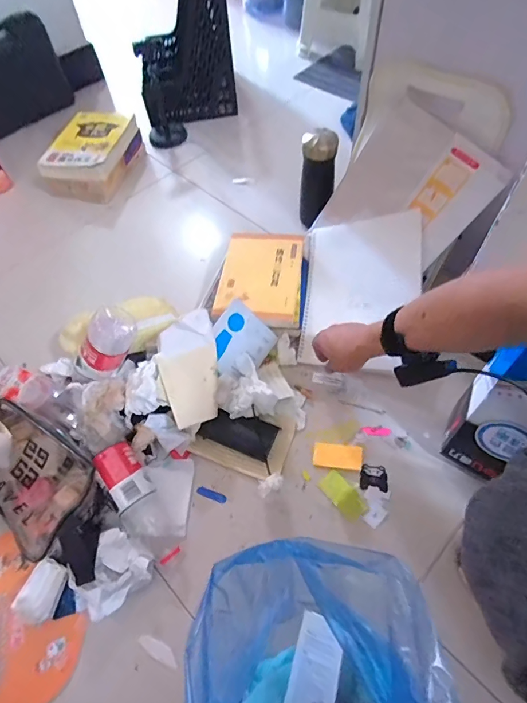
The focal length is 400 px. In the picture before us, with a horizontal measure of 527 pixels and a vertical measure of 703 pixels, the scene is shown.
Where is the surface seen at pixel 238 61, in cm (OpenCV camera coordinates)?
(-8.0, -93.0, 129.6)

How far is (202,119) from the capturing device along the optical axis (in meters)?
1.00

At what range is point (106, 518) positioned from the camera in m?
0.57

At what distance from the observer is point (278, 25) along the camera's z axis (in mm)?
1167

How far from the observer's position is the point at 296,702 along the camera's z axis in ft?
1.23

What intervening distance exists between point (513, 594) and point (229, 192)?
879 mm

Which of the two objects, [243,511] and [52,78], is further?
[52,78]

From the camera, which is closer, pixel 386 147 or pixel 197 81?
pixel 386 147

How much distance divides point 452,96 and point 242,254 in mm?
395

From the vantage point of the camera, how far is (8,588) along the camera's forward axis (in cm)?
56.1

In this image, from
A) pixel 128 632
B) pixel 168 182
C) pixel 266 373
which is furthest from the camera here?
pixel 168 182

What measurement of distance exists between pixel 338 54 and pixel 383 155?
58.0 centimetres

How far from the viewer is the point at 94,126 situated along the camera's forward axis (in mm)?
903

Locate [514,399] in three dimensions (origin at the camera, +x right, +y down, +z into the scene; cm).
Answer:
(29.7, 5.7, 47.9)

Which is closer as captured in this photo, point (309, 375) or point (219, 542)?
point (219, 542)

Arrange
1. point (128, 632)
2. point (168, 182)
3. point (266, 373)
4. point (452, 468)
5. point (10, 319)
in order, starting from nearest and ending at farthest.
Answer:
point (128, 632) < point (452, 468) < point (266, 373) < point (10, 319) < point (168, 182)

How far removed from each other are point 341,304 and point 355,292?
3.4cm

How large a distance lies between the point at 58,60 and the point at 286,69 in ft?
1.98

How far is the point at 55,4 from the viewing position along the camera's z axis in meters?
0.95

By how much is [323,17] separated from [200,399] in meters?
0.99

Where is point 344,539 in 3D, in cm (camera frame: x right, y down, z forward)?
(11.6, 27.0, 58.0)

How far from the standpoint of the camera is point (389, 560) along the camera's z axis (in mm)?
365

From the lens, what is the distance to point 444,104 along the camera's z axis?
58.1 centimetres
